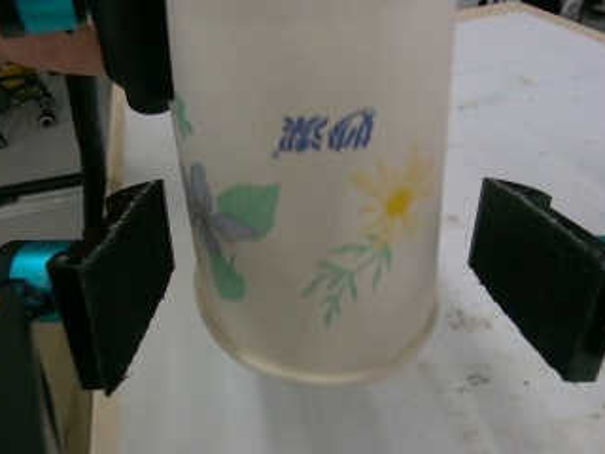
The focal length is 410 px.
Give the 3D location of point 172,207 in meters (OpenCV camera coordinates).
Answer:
(-0.093, -0.014, 0.291)

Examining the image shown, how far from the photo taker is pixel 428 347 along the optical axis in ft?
0.661

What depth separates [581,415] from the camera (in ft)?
0.575

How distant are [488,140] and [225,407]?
27.5 centimetres

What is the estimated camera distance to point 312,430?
0.577 ft

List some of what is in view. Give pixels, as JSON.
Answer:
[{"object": "cup", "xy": [314, 150]}]

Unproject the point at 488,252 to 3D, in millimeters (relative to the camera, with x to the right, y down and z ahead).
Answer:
(47, 6, 105)

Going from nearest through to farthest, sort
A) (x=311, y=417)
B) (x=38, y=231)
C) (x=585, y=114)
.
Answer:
(x=311, y=417), (x=585, y=114), (x=38, y=231)

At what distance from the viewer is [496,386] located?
0.186 metres

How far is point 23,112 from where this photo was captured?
1.805 meters

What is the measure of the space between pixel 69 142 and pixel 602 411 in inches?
71.62

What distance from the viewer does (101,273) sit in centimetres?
7.4

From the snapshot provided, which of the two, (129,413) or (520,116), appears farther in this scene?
(520,116)

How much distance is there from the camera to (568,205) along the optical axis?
10.58 inches

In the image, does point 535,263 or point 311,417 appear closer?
point 535,263

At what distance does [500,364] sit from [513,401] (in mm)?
18

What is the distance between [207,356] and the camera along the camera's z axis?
20.4 centimetres

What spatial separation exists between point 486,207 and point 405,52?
45 millimetres
